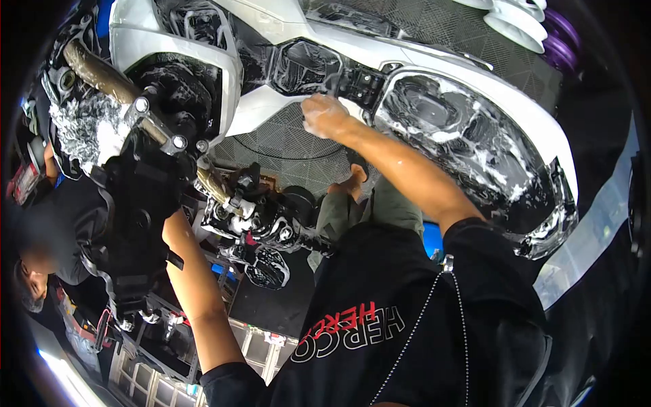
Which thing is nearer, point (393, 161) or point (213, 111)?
point (213, 111)

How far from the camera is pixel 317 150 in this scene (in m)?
1.392

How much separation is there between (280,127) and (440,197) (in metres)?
1.207

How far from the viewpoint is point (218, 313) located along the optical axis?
0.286m

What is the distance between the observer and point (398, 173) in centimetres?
34.0

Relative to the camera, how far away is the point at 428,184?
305mm

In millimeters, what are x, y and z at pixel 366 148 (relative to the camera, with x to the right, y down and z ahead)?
(71, -97, 355)

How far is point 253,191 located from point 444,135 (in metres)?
0.675

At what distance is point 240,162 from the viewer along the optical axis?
159.1 centimetres

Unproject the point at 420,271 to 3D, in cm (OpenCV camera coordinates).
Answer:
(12.4, 8.8, 24.4)

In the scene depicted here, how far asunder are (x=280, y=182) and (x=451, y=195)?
4.840ft

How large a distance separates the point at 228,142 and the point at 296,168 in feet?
1.902

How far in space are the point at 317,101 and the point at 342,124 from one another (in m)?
0.080

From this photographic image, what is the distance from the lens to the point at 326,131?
381 millimetres

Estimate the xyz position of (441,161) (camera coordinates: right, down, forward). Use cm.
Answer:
(40.5, -14.9, 64.8)

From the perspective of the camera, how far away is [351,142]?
0.363m

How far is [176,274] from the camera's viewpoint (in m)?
0.249

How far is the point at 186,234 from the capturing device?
0.834 ft

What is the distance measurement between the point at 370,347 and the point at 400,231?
0.389 m
